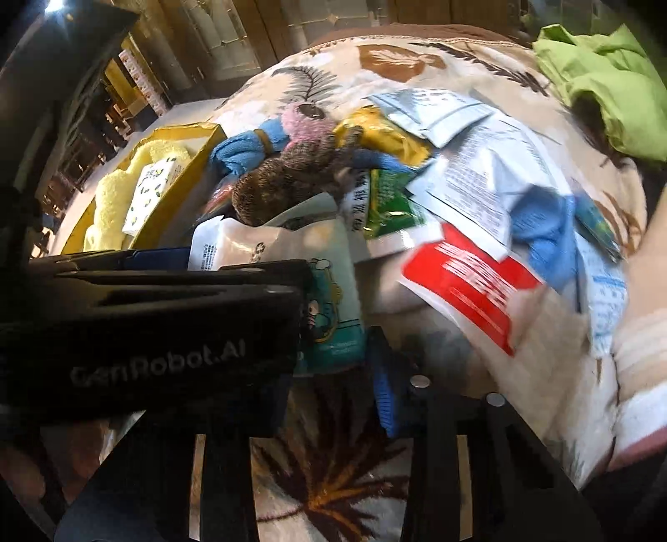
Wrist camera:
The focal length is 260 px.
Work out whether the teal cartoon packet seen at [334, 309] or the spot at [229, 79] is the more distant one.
The spot at [229, 79] is farther.
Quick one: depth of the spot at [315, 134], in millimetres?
The spot at [315, 134] sits about 166 millimetres away.
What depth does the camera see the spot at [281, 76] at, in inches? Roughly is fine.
It's 11 inches away.
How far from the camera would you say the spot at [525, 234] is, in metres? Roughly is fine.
The camera is 0.11 metres from the spot at [525, 234].
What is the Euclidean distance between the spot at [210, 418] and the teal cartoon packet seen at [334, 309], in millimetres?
They're about 66 millimetres apart.
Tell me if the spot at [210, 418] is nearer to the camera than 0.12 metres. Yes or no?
yes
